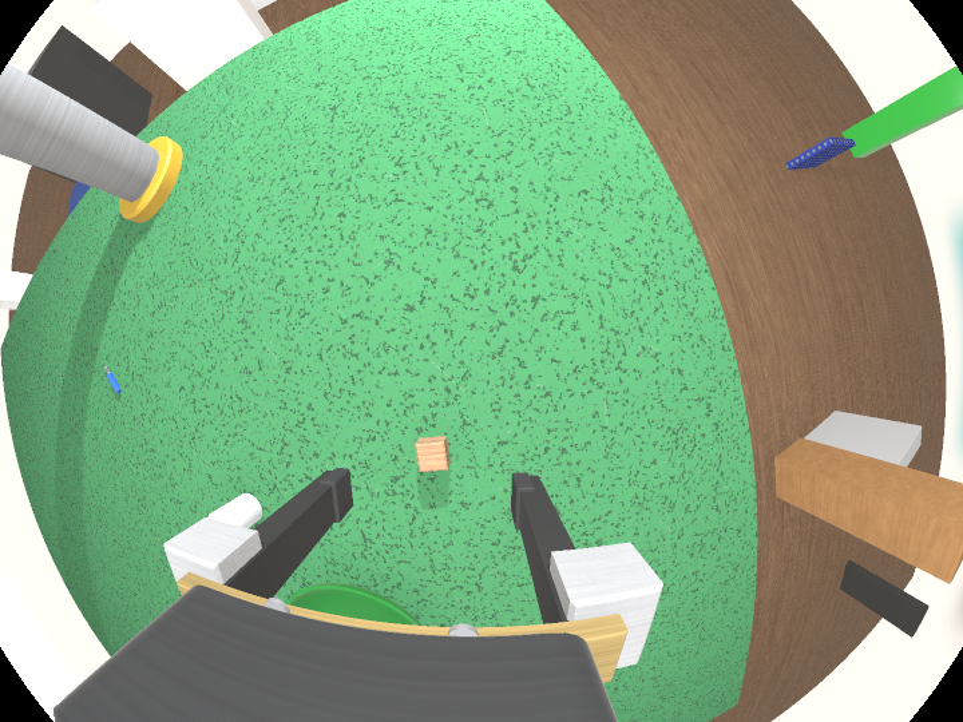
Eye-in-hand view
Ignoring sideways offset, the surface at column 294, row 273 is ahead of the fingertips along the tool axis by 0.080 meters.
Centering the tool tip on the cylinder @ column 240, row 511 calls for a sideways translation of 0.149 meters to the left.
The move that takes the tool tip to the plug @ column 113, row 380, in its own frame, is 0.342 meters to the left, 0.033 meters up and 0.076 meters forward.
